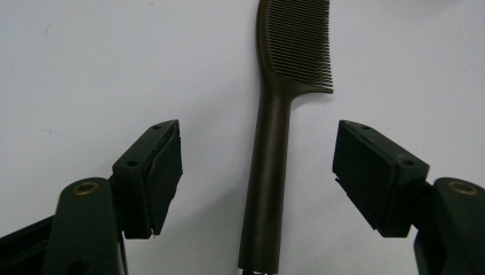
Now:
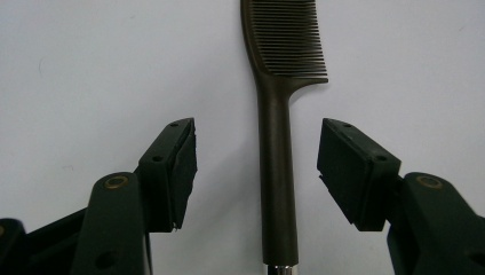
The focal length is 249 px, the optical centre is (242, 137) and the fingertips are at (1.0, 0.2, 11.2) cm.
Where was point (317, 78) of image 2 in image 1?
[323, 87]
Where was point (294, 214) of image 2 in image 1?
[281, 217]
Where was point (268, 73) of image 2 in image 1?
[274, 72]
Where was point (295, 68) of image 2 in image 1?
[302, 73]
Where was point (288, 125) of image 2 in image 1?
[288, 125]
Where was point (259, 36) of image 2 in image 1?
[271, 35]
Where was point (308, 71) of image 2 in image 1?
[314, 79]
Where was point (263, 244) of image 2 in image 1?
[241, 248]
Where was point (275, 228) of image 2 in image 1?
[257, 228]
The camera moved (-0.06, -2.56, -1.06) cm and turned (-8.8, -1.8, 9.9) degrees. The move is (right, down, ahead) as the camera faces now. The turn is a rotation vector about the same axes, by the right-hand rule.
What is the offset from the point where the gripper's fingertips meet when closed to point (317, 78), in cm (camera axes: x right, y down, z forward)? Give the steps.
Same point in image 1: (323, 87)
Lens distortion: small
Corrected for the turn = (323, 87) rotated by (8.8, 1.8, -9.9) degrees = (322, 30)
Shift in y = 30 - 78 = -48 px
Pixels from centre = 30 - 137 = -107 px
Depth = (focal length * move down - pixels from centre * move ahead) / shift = (249 * (-2.56) - (-107) * (-1.06)) / (-48) = (-637.44 - 113.42) / (-48) = -750.86 / (-48) = 15.6 cm
Right of the camera = (x - centre x) * depth / focal length = (317 - 242) * 15.6 / 249 = 4.7 cm
Down from the camera = (y - centre y) * depth / focal length = (78 - 137) * 15.6 / 249 = -3.7 cm
From the fingertips = (right, down, depth) - fingertips = (4.7, -3.7, 15.6) - (1.0, 0.2, 11.2) = (3.7, -3.9, 4.4) cm
If I closed now, would that point be between the fingertips? no
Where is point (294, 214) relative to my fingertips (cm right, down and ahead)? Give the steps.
Same point in image 1: (281, 217)
Lens distortion: small
Corrected for the turn = (281, 217) rotated by (8.8, 1.8, -9.9) degrees = (297, 169)
Shift in y = 169 - 214 = -45 px
Pixels from centre = 169 - 137 = 32 px
Depth = (focal length * move down - pixels from centre * move ahead) / shift = (249 * (-2.56) - 32 * (-1.06)) / (-45) = (-637.44 - (-33.92)) / (-45) = -603.52 / (-45) = 13.4 cm
Right of the camera = (x - centre x) * depth / focal length = (294 - 242) * 13.4 / 249 = 2.8 cm
Down from the camera = (y - centre y) * depth / focal length = (214 - 137) * 13.4 / 249 = 4.1 cm
From the fingertips = (right, down, depth) - fingertips = (2.8, 4.1, 13.4) - (1.0, 0.2, 11.2) = (1.8, 3.9, 2.2) cm
If I closed now, would that point be between the fingertips? no
